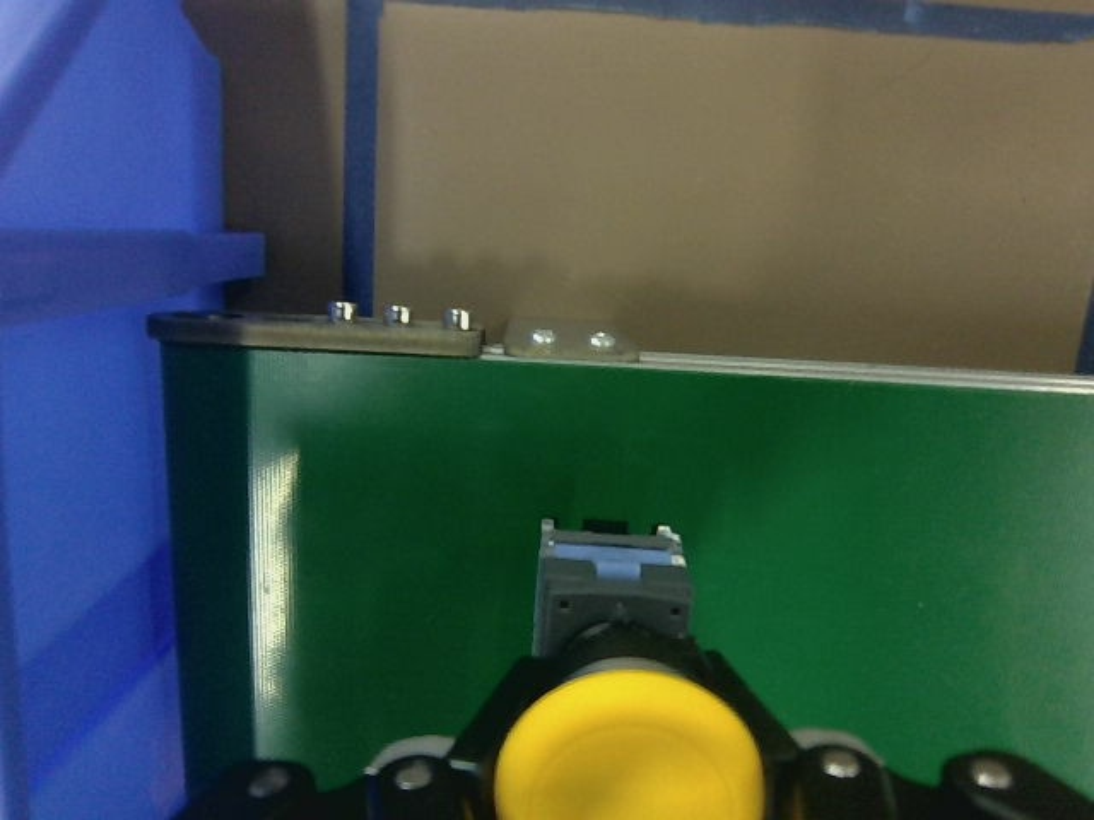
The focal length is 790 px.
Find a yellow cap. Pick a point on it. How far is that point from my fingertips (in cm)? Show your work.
Where the fingertips would meet: pixel (613, 697), depth ~ 16.0 cm
Yellow cap: pixel (624, 743), depth ~ 11.7 cm
Ahead = object depth - fingertip depth = 11.7 - 16.0 = -4.3 cm
Right of the fingertips ~ -0.2 cm
Down from the fingertips ~ -0.9 cm
Total distance = sqrt(ahead**2 + right**2 + down**2) = sqrt((-4.3)**2 + (-0.2)**2 + (-0.9)**2) = 4.4 cm
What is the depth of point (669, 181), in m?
0.25
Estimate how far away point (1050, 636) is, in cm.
20.9
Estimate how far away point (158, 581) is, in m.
0.21
